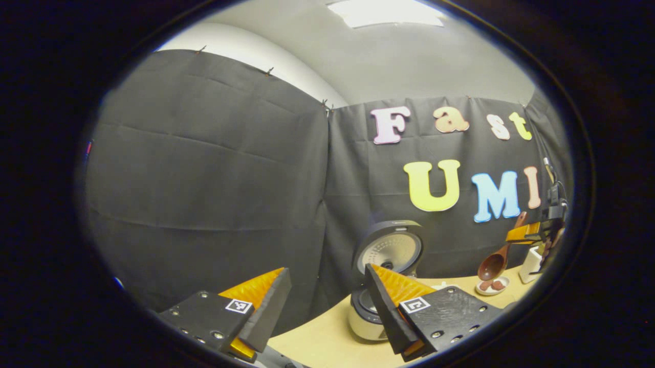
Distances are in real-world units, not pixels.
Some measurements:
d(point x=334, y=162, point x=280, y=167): 16.9 in
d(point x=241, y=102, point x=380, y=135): 37.1 in
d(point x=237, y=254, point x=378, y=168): 38.7 in
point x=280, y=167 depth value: 36.0 in
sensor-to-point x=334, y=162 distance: 46.7 in
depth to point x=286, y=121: 38.9 in
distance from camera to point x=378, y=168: 40.0 in
